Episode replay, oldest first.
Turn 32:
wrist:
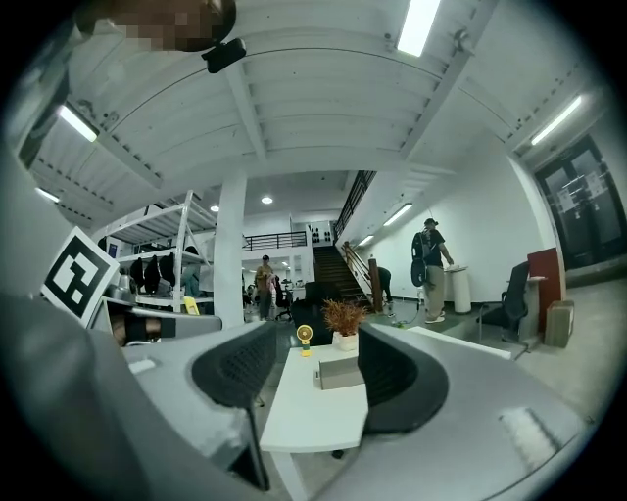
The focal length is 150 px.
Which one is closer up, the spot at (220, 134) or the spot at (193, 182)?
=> the spot at (220, 134)
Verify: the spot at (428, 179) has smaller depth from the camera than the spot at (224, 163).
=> no
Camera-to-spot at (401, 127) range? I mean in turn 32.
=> around 1.40 m
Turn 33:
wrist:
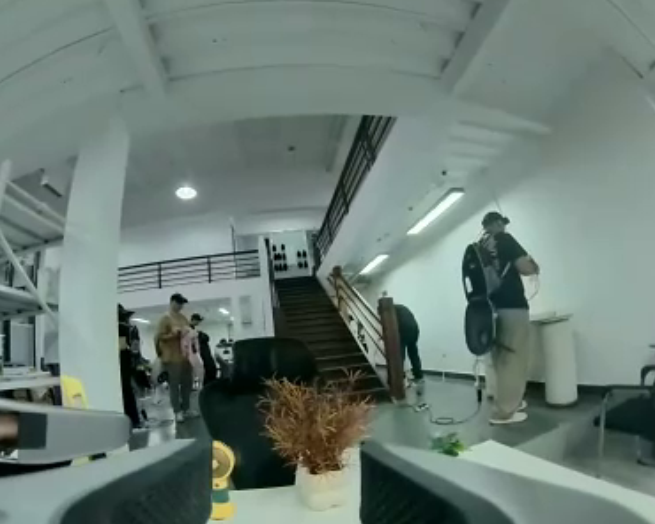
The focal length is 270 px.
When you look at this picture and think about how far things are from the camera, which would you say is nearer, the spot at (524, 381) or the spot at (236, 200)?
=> the spot at (524, 381)
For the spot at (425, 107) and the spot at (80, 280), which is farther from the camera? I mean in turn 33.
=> the spot at (425, 107)
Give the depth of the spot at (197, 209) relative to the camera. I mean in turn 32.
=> around 1.23 m
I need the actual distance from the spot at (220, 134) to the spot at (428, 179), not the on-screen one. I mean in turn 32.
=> around 3.57 m
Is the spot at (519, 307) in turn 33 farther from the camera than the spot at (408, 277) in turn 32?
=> no
